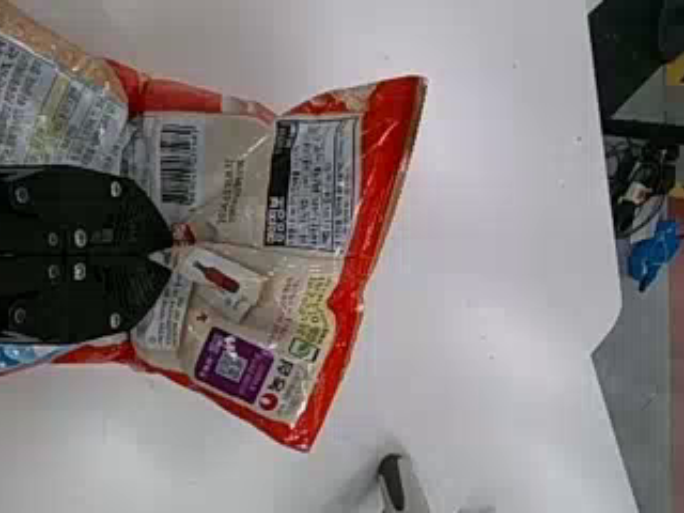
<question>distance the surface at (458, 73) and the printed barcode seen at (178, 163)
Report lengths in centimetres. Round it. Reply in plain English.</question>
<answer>Roughly 21 cm in a straight line.</answer>
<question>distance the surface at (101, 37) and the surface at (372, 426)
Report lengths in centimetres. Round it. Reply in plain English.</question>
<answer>Roughly 36 cm in a straight line.</answer>
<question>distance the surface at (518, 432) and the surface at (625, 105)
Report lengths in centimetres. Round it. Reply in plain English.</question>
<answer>Roughly 181 cm in a straight line.</answer>
